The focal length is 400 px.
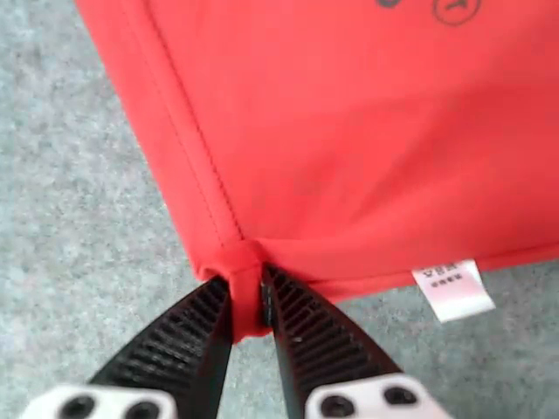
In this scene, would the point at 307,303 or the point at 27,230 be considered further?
the point at 27,230

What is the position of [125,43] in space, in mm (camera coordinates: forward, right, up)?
(115, -42, 47)

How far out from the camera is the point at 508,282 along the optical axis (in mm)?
133

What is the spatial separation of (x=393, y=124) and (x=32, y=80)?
11.0 centimetres

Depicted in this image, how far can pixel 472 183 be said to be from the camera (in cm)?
12.0

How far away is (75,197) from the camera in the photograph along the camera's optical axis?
131 millimetres

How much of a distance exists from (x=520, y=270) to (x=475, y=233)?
26 mm

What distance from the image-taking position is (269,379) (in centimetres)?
14.6

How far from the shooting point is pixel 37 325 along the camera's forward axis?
0.14 meters

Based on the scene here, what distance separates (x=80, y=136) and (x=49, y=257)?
0.04 meters

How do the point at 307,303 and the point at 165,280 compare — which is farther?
the point at 165,280

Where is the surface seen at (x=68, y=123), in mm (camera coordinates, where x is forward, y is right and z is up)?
(124, -63, 26)

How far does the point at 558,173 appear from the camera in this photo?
0.385 feet

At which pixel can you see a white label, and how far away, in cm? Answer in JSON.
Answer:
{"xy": [452, 288], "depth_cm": 12.1}

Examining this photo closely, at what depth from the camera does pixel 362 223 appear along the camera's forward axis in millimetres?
124

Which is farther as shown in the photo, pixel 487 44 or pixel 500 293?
pixel 500 293

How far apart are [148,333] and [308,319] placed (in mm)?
38

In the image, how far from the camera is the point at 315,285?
12.8 cm

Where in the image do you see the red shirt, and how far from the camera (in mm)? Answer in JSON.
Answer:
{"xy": [350, 132], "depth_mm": 119}
